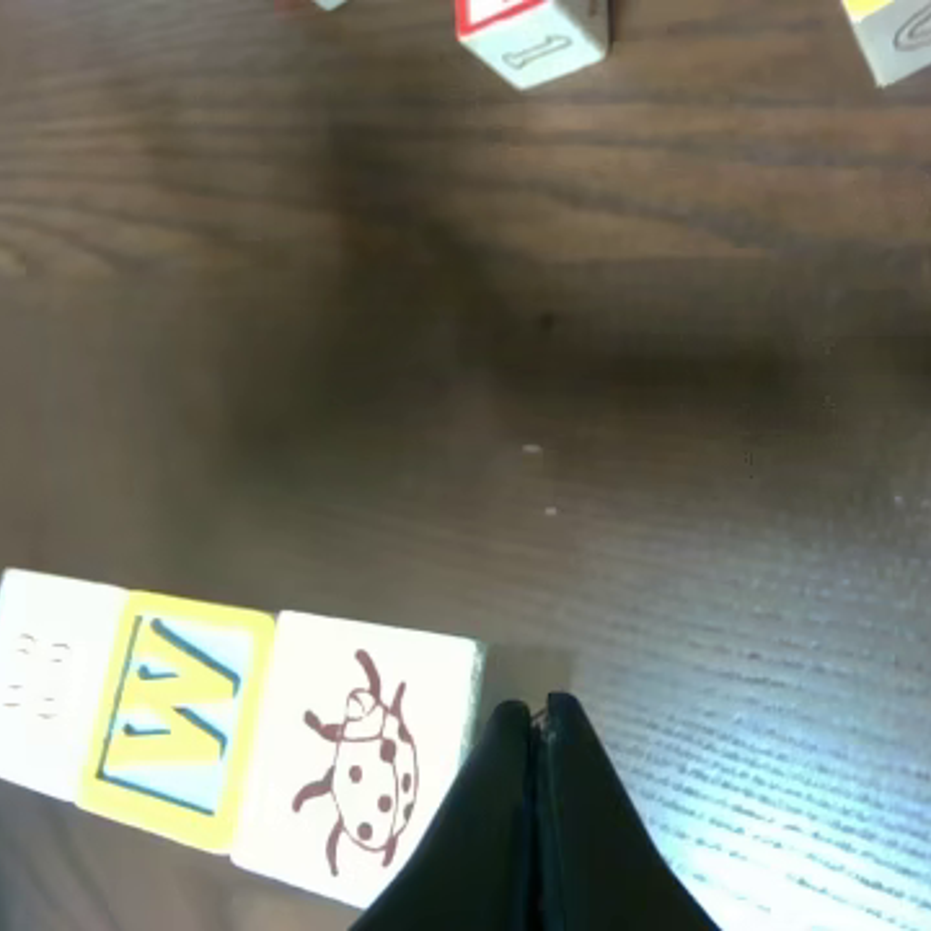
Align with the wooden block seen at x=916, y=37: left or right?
right
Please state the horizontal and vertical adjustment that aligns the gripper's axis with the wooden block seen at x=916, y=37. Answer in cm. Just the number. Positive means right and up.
8.1, 8.0
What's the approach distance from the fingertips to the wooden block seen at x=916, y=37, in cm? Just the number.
12.0
